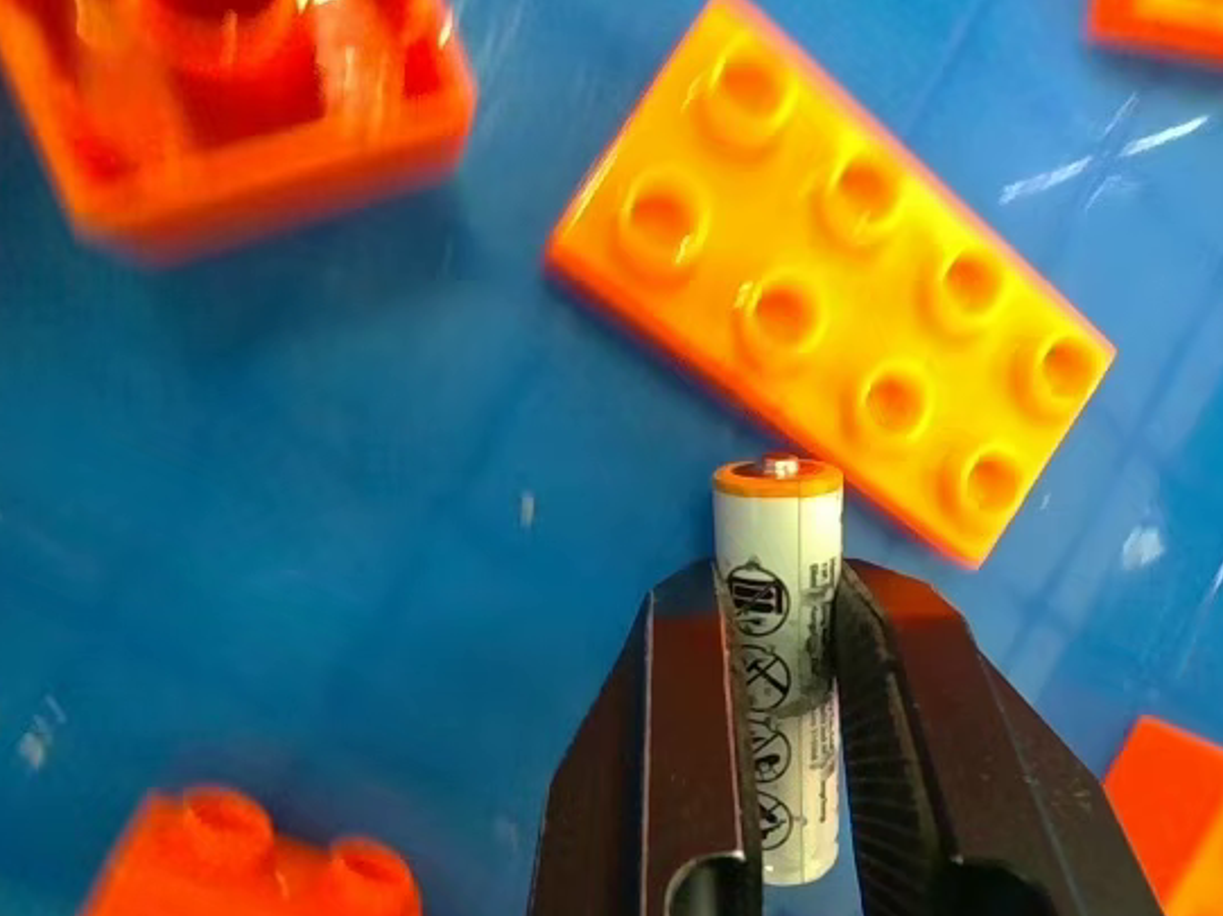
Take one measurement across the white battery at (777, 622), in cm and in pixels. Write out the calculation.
True size ~ 4.9 cm
Opposite edges: (777, 458), (777, 885)
Apparent size = 885 - 458 = 427 px
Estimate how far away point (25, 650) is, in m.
0.088
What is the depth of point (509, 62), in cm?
9.0
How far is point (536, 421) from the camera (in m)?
0.098
